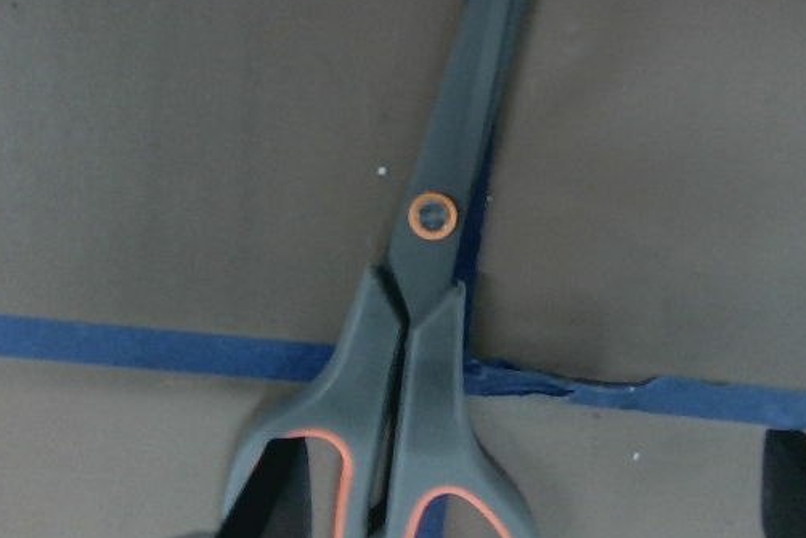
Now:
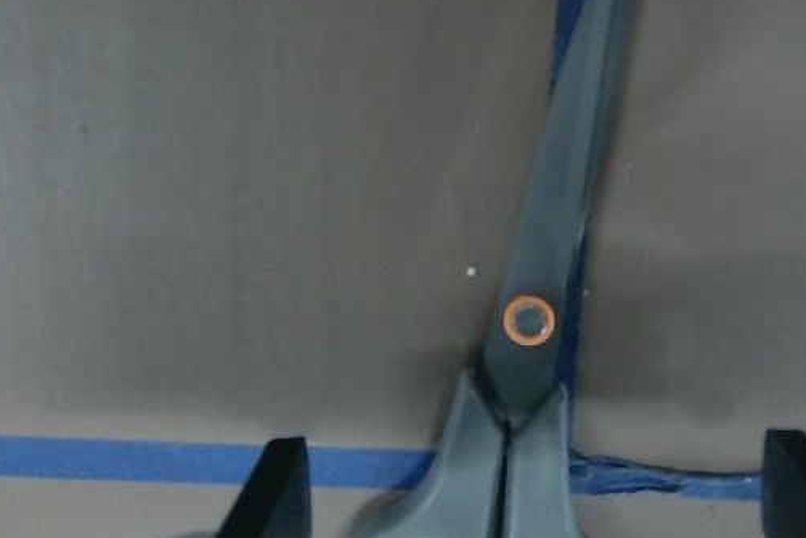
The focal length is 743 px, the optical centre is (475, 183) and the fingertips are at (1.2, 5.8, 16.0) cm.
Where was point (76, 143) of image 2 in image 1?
[7, 21]
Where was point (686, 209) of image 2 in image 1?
[585, 125]
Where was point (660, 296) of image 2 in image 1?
[557, 205]
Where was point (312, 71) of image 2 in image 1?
out of view
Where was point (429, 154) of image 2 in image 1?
[348, 53]
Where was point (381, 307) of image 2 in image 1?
[293, 200]
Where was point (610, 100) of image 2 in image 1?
[518, 21]
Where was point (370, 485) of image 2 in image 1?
[271, 376]
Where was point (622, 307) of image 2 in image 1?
[521, 213]
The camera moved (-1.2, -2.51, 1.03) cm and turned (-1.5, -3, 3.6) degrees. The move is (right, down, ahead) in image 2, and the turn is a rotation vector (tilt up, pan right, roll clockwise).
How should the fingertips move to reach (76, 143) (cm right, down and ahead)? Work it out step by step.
Match in image 1: (7, 21)
Lens distortion: small
With the camera's turn undone = (7, 21) rotated by (1.5, 3, -3.6) degrees = (48, 34)
Parallax in y = 34 - 143 = -109 px
Pixels from centre = 34 - 183 = -149 px
Depth = (focal length × move down - pixels from centre × move ahead) / parallax = (743 × (-2.51) - (-149) × 1.03) / (-109) = (-1864.93 - (-153.47)) / (-109) = -1711.46 / (-109) = 15.7 cm
Right of the camera = (x - centre x) × depth / focal length = (76 - 475) × 15.7 / 743 = -8.4 cm
Down from the camera = (y - centre y) × depth / focal length = (143 - 183) × 15.7 / 743 = -0.8 cm
Offset = (right, down, depth) - fingertips = (-8.4, -0.8, 15.7) - (1.2, 5.8, 16.0) = (-9.6, -6.6, -0.3) cm
Would closing now pinch that exact spot? no
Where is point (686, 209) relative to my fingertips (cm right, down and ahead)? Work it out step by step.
Match in image 1: (585, 125)
Lens distortion: small
With the camera's turn undone = (585, 125) rotated by (1.5, 3, -3.6) degrees = (621, 97)
Parallax in y = 97 - 209 = -112 px
Pixels from centre = 97 - 183 = -86 px
Depth = (focal length × move down - pixels from centre × move ahead) / parallax = (743 × (-2.51) - (-86) × 1.03) / (-112) = (-1864.93 - (-88.58)) / (-112) = -1776.35 / (-112) = 15.9 cm
Right of the camera = (x - centre x) × depth / focal length = (686 - 475) × 15.9 / 743 = 4.5 cm
Down from the camera = (y - centre y) × depth / focal length = (209 - 183) × 15.9 / 743 = 0.6 cm
Offset = (right, down, depth) - fingertips = (4.5, 0.6, 15.9) - (1.2, 5.8, 16.0) = (3.3, -5.2, -0.1) cm
Would closing now pinch that exact spot? no
